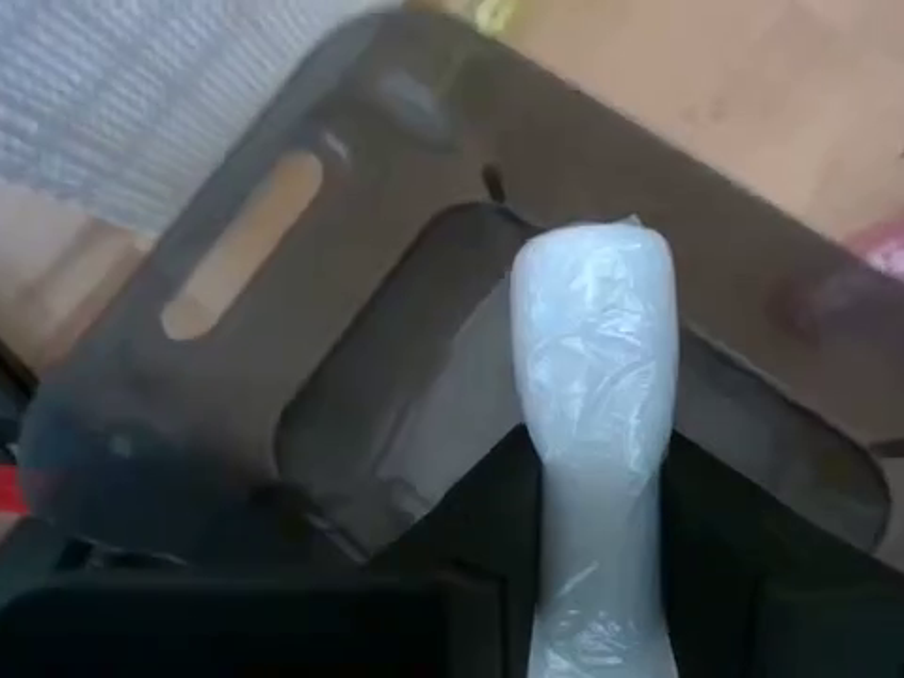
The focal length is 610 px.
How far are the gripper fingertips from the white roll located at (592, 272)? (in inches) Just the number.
1.4
